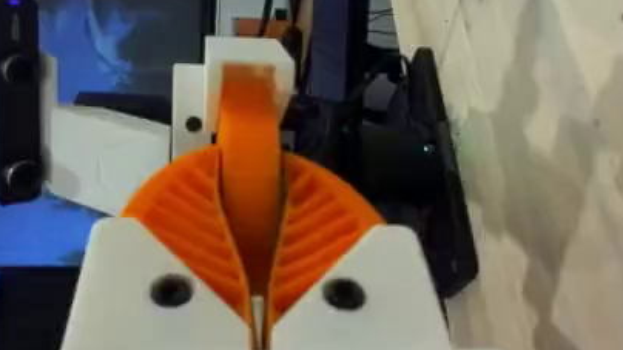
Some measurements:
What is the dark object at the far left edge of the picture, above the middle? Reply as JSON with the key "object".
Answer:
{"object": "black panel with round knobs"}
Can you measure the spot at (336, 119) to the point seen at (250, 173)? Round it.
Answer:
10 inches
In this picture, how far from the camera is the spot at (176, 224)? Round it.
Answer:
5 inches
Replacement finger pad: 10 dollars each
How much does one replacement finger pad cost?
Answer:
10 dollars
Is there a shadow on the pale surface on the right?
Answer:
Yes, there are soft darker shadows on it.
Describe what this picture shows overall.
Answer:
A white and orange gripper with ribbed fingers fills the lower middle of the view. Behind it are a glowing blue screen on the left and dark equipment with cables near the top and centre. A pale, patchy surface runs down the right side.
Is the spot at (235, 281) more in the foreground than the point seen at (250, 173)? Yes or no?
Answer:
Yes
